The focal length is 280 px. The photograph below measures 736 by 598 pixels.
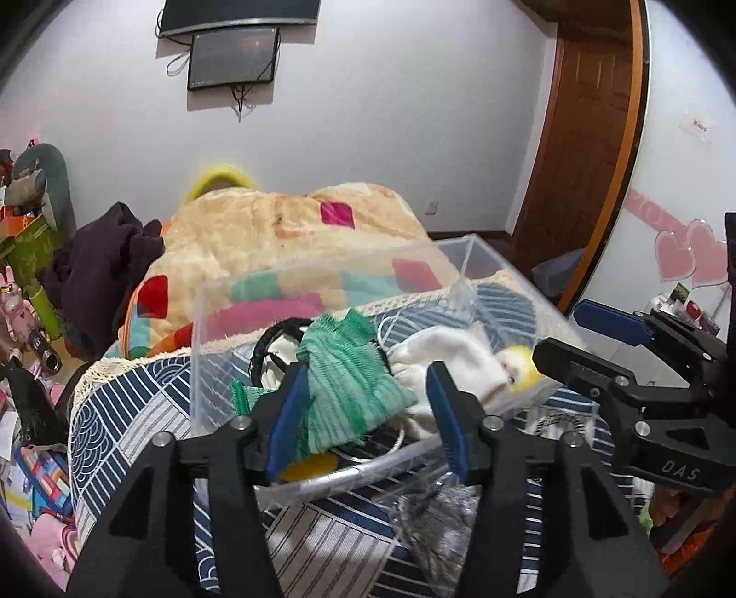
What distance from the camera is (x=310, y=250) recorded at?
1.808 feet

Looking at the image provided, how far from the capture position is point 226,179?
1.167 metres

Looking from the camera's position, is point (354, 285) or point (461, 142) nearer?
point (354, 285)

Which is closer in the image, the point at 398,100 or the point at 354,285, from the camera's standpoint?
the point at 354,285

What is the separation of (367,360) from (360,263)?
0.380 feet

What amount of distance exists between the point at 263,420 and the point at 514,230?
2.535m

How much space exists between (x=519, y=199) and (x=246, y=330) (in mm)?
2421

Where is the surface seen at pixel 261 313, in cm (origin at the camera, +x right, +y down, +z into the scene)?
(-9.1, 1.3, 22.9)

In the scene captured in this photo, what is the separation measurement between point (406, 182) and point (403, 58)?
77.5 centimetres

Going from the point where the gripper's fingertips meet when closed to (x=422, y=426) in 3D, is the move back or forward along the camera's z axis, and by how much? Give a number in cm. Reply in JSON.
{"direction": "forward", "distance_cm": 1.9}

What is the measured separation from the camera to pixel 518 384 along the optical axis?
177 millimetres

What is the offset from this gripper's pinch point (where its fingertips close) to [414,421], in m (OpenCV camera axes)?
(0.027, 0.037, 0.020)

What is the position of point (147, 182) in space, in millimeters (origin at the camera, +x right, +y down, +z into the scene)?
(-1084, -565, 993)

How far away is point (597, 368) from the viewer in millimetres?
92

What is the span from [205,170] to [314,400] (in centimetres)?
141.7

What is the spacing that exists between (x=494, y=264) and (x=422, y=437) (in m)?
0.171

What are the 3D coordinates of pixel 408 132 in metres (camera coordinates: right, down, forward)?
(0.230, -0.939, 1.407)

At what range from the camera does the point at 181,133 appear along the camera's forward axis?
938 mm

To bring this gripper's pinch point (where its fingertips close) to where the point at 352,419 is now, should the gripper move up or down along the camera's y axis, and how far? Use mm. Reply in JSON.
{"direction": "down", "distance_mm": 22}

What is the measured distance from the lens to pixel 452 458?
0.249 ft

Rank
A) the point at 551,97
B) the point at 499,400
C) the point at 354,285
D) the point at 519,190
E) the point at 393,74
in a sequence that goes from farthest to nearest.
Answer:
the point at 519,190 > the point at 551,97 > the point at 393,74 > the point at 354,285 > the point at 499,400

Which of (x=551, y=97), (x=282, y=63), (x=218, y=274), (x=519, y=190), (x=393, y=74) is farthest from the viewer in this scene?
(x=519, y=190)

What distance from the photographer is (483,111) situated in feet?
4.780

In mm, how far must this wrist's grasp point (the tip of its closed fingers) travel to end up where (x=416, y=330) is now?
146

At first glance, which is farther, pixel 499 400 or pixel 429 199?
pixel 429 199

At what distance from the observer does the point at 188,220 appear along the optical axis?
1.875ft

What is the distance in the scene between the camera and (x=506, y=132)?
5.296 ft
